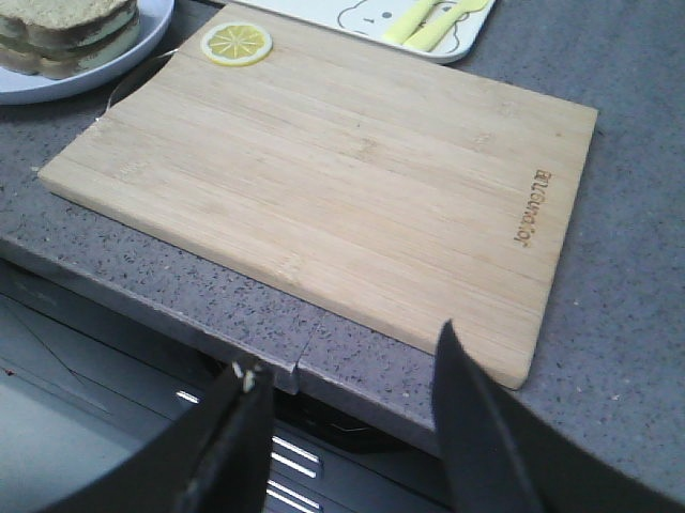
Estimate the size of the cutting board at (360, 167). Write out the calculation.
True size ≈ 31.7 cm
Opposite edges: (152, 79), (559, 251)
Size in the image = √((559 - 152)² + (251 - 79)²) = 442 px
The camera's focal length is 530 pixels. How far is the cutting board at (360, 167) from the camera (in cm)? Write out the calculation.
Depth = focal length · true size / size in the image = 530 · 31.7 / 442 = 38.0 cm
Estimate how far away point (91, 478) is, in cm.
99.6
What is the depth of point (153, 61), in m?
0.430
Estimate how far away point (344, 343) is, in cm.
30.0
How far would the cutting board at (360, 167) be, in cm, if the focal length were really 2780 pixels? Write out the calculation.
Depth = focal length · true size / size in the image = 2780 · 31.7 / 442 = 199.4 cm
